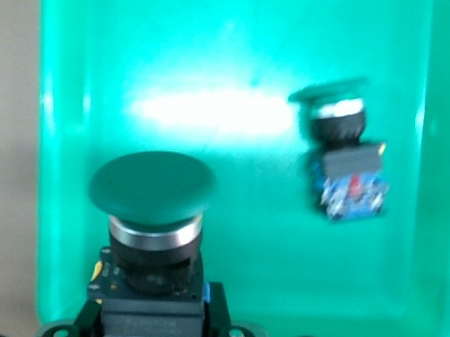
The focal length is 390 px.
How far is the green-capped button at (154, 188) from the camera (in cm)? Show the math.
Real span ≈ 3.9 cm
Edges: (90, 188), (213, 188)
Span in pixels = 213 - 90 = 123 px
Distance from the camera = focal length × real span / span in pixels = 390 × 3.9 / 123 = 12.4 cm
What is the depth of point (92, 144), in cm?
24.9
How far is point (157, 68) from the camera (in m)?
0.244
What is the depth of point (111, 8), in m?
0.242
